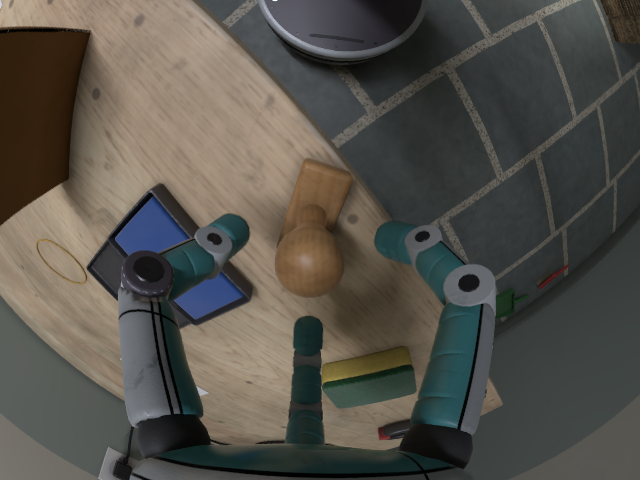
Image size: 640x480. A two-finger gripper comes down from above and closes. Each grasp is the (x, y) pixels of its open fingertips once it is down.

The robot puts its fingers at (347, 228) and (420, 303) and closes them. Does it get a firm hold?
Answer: No

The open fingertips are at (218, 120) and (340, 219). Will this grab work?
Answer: No

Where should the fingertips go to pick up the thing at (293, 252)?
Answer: [[257, 237], [363, 242]]

